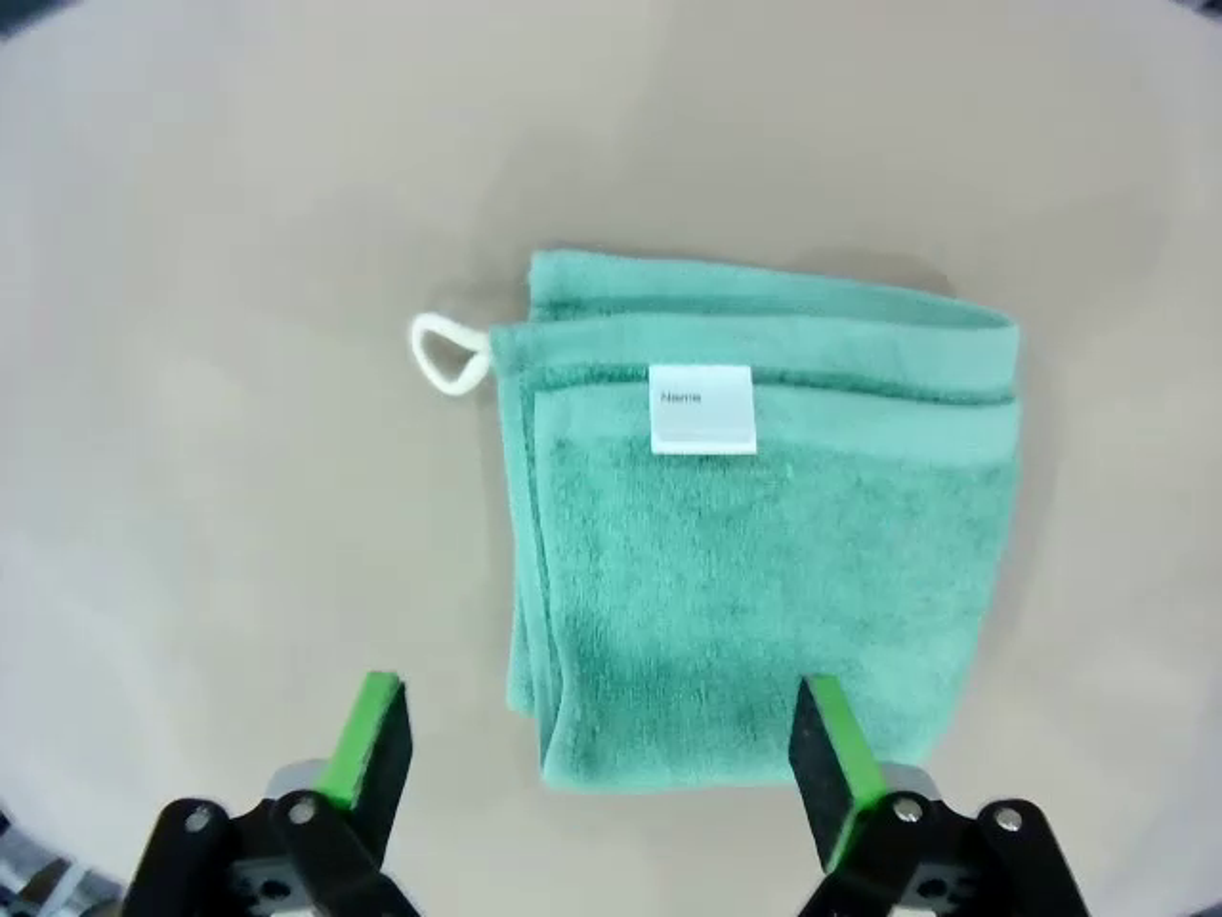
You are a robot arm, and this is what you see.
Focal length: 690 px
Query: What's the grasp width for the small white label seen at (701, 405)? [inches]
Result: 1.3
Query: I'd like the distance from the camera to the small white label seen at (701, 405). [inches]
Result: 8.4
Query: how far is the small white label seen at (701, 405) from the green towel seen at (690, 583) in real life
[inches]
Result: 2.4
